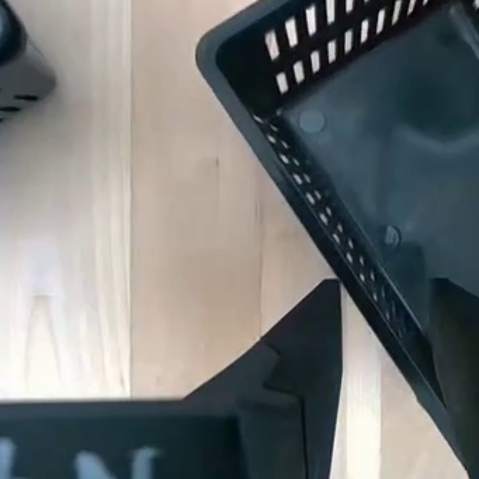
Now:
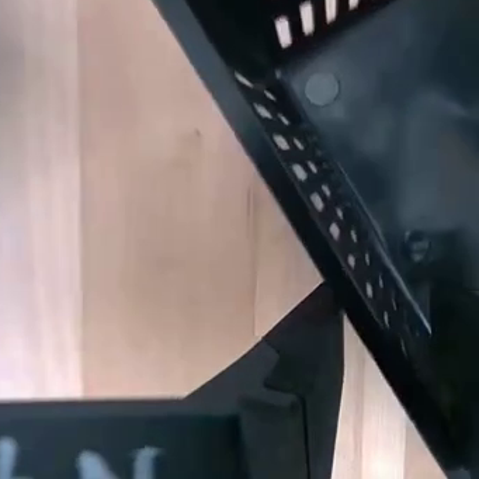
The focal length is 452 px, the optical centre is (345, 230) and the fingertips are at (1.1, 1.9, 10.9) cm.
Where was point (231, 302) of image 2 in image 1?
[243, 288]
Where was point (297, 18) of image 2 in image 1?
[291, 73]
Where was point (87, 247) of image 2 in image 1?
[135, 246]
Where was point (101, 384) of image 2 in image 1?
[145, 356]
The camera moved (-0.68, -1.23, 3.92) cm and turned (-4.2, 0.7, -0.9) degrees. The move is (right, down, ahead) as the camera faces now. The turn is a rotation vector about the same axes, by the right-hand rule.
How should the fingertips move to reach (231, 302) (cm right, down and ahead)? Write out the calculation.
In image 1: (243, 288)
Lens distortion: small
Corrected for the turn = (243, 288) rotated by (4.2, -0.7, 0.9) degrees = (237, 253)
Parallax in y = 253 − 302 = -49 px
Pixels from centre = 253 − 230 = 23 px
Depth = (focal length × move down − pixels from centre × move ahead) / parallax = (452 × (-1.23) − 23 × 3.92) / (-49) = (-555.96 − 90.16) / (-49) = -646.12 / (-49) = 13.2 cm
Right of the camera = (x − centre x) × depth / focal length = (231 − 345) × 13.2 / 452 = -3.3 cm
Down from the camera = (y − centre y) × depth / focal length = (302 − 230) × 13.2 / 452 = 2.1 cm
From the fingertips = (right, down, depth) − fingertips = (-3.3, 2.1, 13.2) − (1.1, 1.9, 10.9) = (-4.4, 0.2, 2.3) cm
Between the fingers? no
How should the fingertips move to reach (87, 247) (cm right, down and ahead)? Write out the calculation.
In image 1: (135, 246)
Lens distortion: small
Corrected for the turn = (135, 246) rotated by (4.2, -0.7, 0.9) degrees = (128, 209)
Parallax in x = 128 − 87 = 41 px
Pixels from centre = 128 − 345 = -217 px
Depth = (focal length × move right − pixels from centre × move ahead) / parallax = (452 × (-0.68) − (-217) × 3.92) / 41 = (-307.36 − (-850.64)) / 41 = 543.28 / 41 = 13.3 cm
Right of the camera = (x − centre x) × depth / focal length = (87 − 345) × 13.3 / 452 = -7.6 cm
Down from the camera = (y − centre y) × depth / focal length = (247 − 230) × 13.3 / 452 = 0.5 cm
From the fingertips = (right, down, depth) − fingertips = (-7.6, 0.5, 13.3) − (1.1, 1.9, 10.9) = (-8.7, -1.4, 2.4) cm
Between the fingers? no
